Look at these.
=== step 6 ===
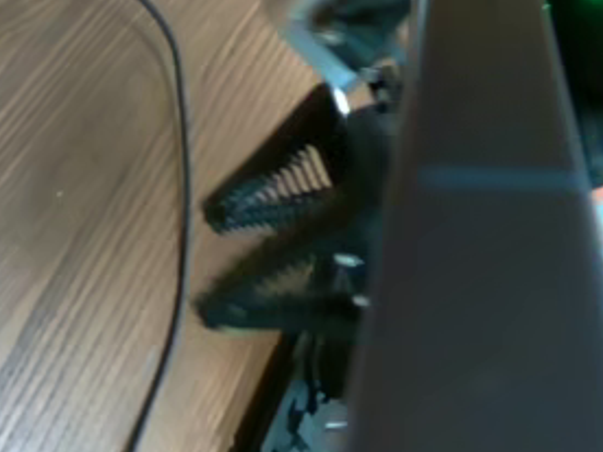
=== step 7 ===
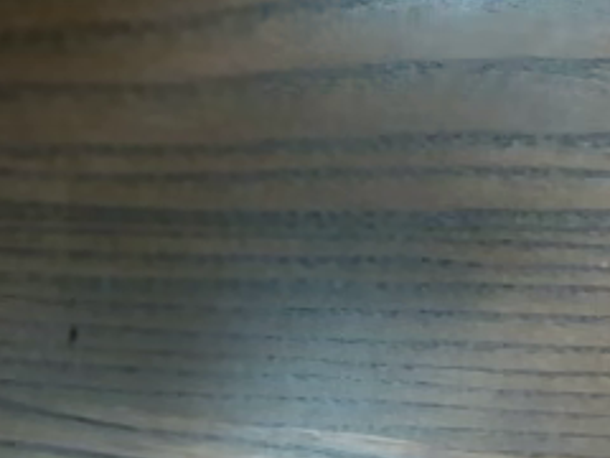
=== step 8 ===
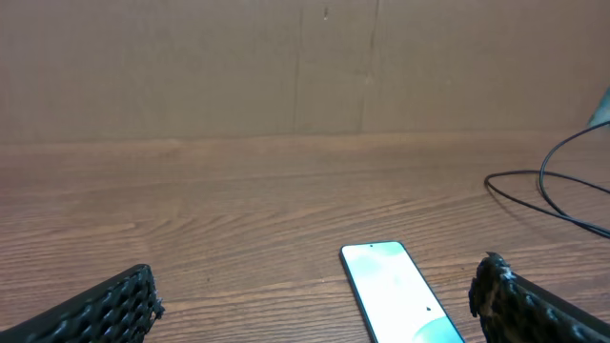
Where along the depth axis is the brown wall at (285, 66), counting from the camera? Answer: 58.0 cm
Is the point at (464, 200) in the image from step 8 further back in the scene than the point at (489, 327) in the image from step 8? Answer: yes
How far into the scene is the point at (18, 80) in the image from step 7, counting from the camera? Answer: 16.8 cm
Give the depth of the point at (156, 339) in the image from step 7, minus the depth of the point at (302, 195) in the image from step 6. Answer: -13.6 cm
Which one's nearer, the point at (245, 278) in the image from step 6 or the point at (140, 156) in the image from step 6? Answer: the point at (245, 278) in the image from step 6
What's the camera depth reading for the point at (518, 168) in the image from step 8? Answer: 58.1 cm
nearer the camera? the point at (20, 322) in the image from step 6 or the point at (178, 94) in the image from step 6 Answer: the point at (20, 322) in the image from step 6
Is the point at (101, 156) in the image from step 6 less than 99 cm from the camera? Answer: yes
